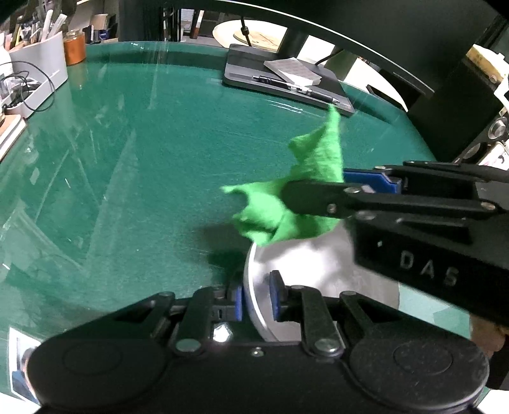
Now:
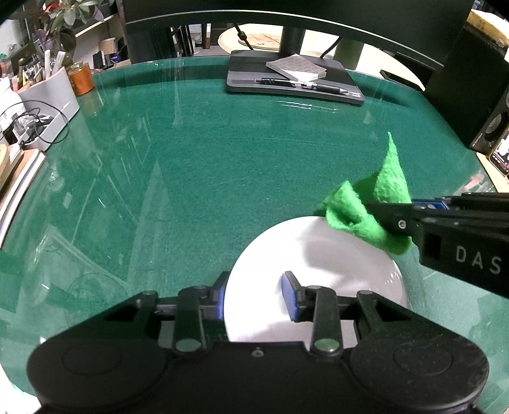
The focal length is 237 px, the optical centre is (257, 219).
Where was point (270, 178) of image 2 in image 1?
[263, 175]
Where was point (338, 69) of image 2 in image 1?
[332, 79]
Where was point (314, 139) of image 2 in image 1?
hidden
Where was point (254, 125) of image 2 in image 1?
[249, 121]
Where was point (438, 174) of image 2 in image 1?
hidden
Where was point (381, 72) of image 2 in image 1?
[367, 86]
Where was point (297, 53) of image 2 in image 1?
[295, 56]
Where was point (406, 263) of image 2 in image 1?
hidden
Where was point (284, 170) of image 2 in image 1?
[276, 169]
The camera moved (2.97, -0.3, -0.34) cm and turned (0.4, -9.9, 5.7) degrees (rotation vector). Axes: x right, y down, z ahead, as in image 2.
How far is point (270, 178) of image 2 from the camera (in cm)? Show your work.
Same point in image 1: (263, 175)
Lens distortion: small
With the camera's turn undone = (263, 175) rotated by (-0.4, 9.9, -5.7) degrees = (300, 173)
Disparity in x = 300 - 270 = 30 px
Pixels from centre = 300 - 257 = 43 px
Depth = (focal length * move right - pixels from centre * move ahead) / disparity = (237 * 2.97 - 43 * (-0.34)) / 30 = (703.89 - (-14.62)) / 30 = 718.51 / 30 = 24.0 cm
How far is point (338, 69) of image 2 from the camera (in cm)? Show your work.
Same point in image 1: (332, 79)
Lens distortion: too large to triangulate
Depth ≈ 38.2 cm
